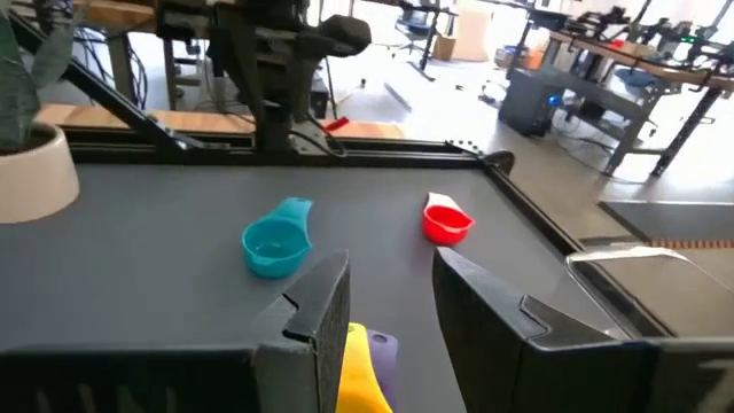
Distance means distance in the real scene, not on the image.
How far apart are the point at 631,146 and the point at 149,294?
11.904ft

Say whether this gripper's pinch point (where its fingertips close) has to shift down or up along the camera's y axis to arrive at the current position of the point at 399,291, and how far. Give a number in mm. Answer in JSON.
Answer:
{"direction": "down", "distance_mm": 73}

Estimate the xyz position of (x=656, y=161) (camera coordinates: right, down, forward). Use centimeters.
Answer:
(271.7, -40.4, 344.3)

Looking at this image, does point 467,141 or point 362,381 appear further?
point 467,141

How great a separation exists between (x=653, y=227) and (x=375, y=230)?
2.702 m

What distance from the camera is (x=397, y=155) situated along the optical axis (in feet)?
2.068

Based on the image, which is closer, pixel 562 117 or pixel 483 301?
pixel 483 301

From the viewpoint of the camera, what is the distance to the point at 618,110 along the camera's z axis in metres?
3.083

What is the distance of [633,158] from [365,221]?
3914 mm

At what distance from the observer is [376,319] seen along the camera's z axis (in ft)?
1.153

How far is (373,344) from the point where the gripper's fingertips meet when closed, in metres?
0.182

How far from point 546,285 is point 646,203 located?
293.5cm

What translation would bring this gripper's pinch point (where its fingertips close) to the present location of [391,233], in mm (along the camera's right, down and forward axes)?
(21, 18, 363)

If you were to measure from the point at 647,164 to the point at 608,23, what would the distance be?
52.61 inches

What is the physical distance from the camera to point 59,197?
1.321 ft

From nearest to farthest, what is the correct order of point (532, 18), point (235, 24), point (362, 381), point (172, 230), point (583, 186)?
point (362, 381)
point (235, 24)
point (172, 230)
point (583, 186)
point (532, 18)

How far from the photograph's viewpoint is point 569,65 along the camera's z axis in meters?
3.586

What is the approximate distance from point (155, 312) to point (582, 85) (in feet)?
12.665

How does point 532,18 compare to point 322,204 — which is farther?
point 532,18

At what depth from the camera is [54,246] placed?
363 mm

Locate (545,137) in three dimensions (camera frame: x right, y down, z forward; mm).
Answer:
(1726, -649, 3569)

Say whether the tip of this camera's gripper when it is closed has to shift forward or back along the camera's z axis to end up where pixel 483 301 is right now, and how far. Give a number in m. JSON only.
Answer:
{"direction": "back", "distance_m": 0.037}

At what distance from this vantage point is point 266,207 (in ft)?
1.553

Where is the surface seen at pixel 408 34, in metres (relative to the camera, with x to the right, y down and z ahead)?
(0.530, -2.114, 4.624)

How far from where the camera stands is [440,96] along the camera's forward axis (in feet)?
13.174

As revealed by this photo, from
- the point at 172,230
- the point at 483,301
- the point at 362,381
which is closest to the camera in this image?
the point at 483,301

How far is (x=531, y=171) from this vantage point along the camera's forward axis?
281.9 cm
